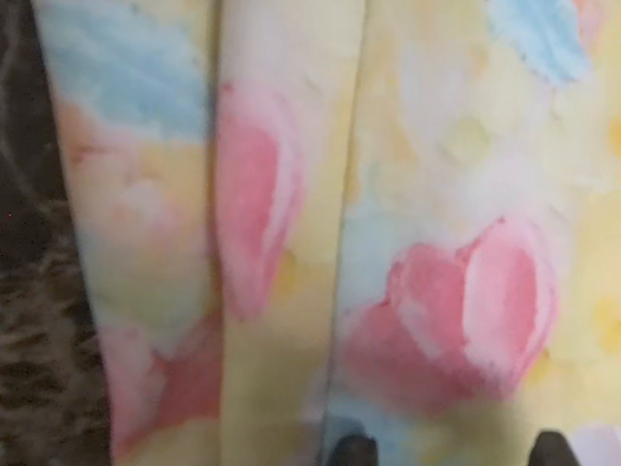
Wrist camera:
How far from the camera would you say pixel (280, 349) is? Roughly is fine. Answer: The camera is 9 cm from pixel (280, 349).
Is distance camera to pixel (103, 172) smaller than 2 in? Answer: No
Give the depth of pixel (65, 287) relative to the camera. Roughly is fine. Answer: About 10 cm.
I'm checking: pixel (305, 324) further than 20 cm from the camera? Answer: No
